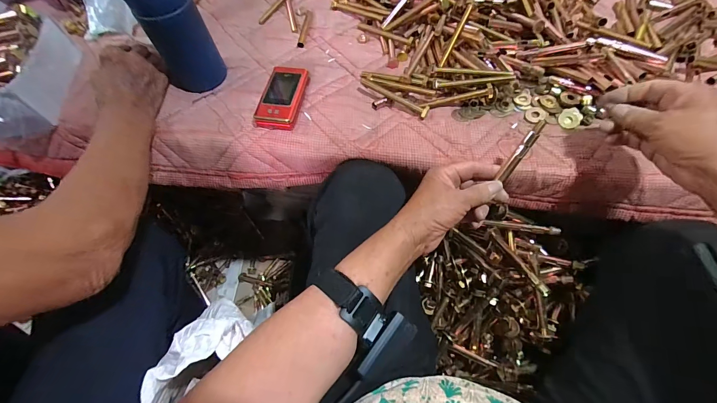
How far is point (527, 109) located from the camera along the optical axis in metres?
0.434

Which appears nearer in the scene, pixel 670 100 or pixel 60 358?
pixel 670 100

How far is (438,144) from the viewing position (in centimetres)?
41.5

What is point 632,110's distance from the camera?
0.325 meters

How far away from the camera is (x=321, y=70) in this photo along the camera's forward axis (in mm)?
496

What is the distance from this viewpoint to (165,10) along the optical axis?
0.395 m

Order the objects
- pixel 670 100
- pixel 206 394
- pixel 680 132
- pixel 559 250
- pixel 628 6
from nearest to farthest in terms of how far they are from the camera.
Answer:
pixel 206 394
pixel 680 132
pixel 670 100
pixel 559 250
pixel 628 6

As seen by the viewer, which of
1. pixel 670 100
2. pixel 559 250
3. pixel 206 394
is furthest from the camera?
pixel 559 250

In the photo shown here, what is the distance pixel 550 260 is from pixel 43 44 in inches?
31.03

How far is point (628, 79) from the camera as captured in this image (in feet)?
1.298

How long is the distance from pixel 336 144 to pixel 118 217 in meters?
0.252

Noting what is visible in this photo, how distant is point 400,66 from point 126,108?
397mm

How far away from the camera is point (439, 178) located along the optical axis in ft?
1.149

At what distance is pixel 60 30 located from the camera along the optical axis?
51.8 centimetres

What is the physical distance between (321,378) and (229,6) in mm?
645

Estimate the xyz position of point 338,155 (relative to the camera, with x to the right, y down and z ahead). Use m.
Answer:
(-0.027, -0.061, 0.426)

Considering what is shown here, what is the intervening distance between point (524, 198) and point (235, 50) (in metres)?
0.513

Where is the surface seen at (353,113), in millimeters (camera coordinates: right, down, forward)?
(-7, -125, 448)

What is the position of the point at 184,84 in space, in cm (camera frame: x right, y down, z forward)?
(-26.7, -18.0, 48.8)

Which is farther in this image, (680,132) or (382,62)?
(382,62)

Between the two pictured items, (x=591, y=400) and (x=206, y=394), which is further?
(x=591, y=400)

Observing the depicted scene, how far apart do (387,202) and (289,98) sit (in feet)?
0.665

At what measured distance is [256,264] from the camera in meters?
0.869
